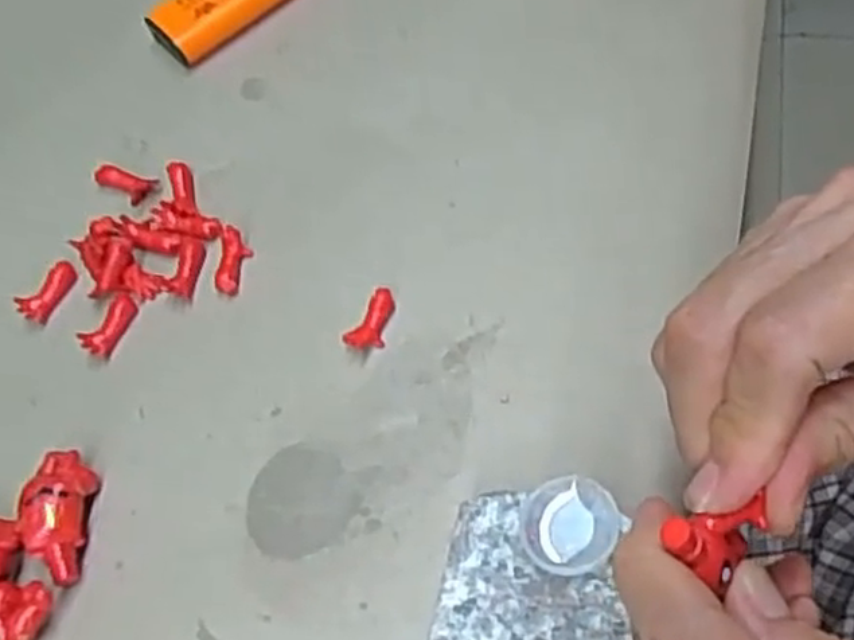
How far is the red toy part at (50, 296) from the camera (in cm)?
32.2
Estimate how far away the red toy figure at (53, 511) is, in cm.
28.5
